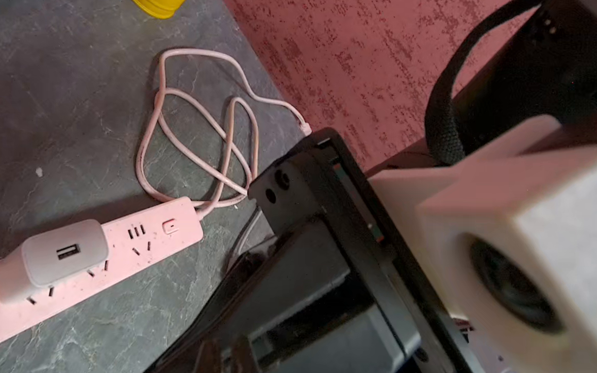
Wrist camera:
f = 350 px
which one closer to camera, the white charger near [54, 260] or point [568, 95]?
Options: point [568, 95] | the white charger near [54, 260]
point [568, 95]
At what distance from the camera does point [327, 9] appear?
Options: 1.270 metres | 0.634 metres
0.634 metres
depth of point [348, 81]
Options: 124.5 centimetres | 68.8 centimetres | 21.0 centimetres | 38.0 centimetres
68.8 centimetres
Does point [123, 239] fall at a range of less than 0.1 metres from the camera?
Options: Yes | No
No
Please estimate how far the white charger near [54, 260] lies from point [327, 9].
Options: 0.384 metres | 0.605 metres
0.605 metres
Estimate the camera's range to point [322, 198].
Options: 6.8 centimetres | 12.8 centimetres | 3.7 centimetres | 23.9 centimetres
12.8 centimetres
